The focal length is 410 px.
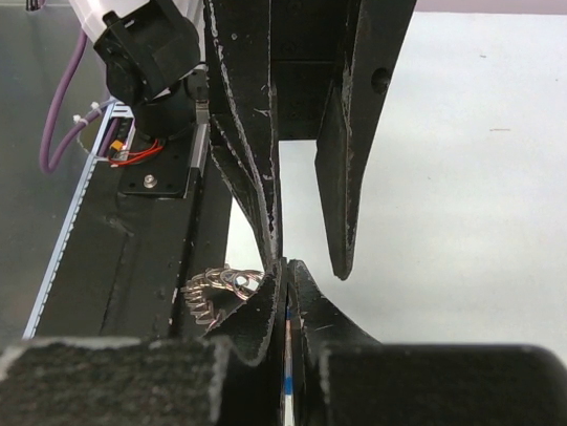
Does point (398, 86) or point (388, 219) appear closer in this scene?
point (388, 219)

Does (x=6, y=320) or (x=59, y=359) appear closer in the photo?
(x=59, y=359)

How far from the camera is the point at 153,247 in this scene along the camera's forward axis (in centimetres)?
40.7

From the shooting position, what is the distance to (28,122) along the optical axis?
19.93 inches

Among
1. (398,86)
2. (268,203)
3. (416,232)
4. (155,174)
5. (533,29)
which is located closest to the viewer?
(268,203)

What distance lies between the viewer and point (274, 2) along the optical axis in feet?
0.50

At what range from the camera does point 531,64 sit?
551 mm

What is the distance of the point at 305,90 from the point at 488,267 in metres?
0.30

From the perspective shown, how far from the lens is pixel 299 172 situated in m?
0.46

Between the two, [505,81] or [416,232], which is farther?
[505,81]

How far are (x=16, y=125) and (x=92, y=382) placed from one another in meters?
0.58

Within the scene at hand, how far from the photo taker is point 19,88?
0.54 meters

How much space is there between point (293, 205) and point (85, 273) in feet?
0.71

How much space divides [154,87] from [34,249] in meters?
0.20

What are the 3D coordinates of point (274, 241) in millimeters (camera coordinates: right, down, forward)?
(-4, 12, 164)

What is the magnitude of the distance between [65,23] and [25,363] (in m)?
0.72

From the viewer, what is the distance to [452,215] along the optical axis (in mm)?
425

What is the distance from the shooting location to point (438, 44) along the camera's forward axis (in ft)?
1.89

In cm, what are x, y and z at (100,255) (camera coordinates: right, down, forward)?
(-18.0, 4.2, 40.4)

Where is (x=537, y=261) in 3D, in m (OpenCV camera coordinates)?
(0.250, 0.048, 0.394)

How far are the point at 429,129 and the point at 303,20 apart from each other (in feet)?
1.22

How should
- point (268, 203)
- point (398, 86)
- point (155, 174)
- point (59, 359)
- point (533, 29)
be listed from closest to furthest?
point (59, 359), point (268, 203), point (155, 174), point (398, 86), point (533, 29)

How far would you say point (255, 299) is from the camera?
10.3cm
